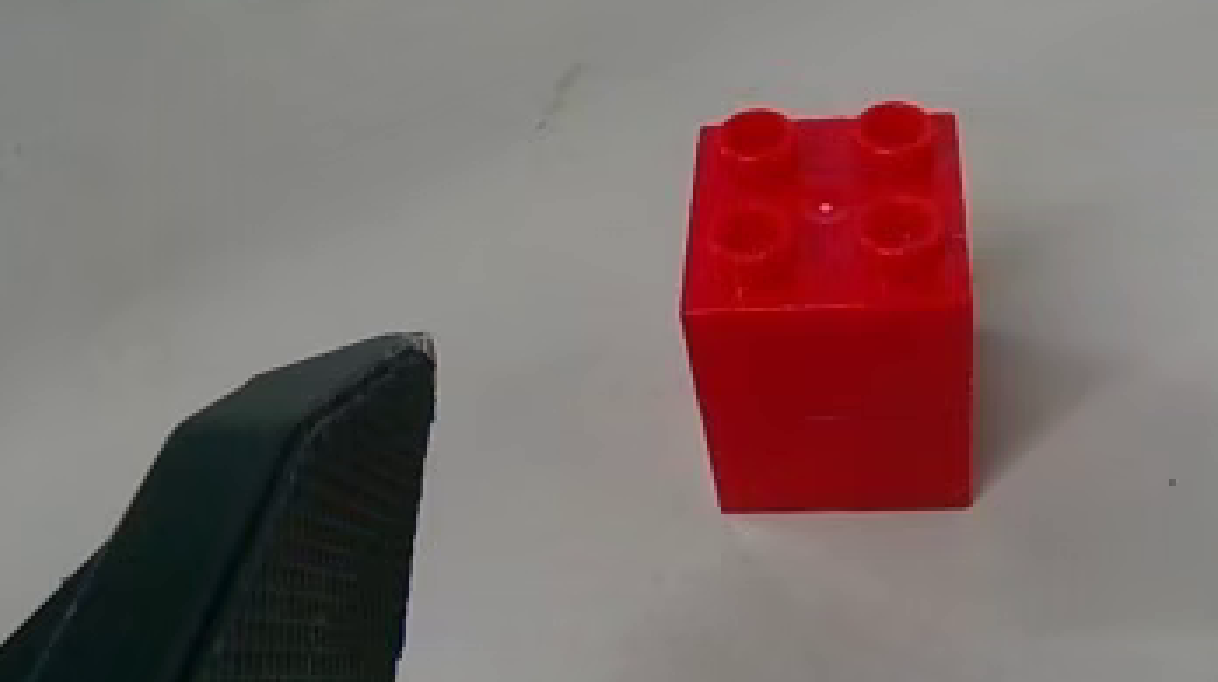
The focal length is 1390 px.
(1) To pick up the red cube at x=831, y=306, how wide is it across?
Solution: I'd put it at 2.9 cm.
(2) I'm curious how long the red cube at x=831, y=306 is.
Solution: Probably 4.4 cm.
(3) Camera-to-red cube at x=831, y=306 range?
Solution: Around 14.0 cm.
